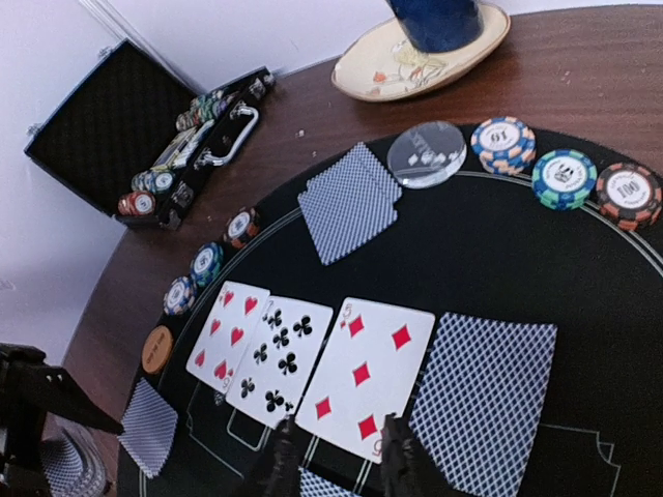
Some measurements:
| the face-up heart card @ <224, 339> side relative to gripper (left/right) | left |
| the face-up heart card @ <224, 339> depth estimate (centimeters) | 25.9 |
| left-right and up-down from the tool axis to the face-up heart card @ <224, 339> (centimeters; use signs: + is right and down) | [-9.0, 8.3] |
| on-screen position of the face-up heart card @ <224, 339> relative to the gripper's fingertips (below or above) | above |
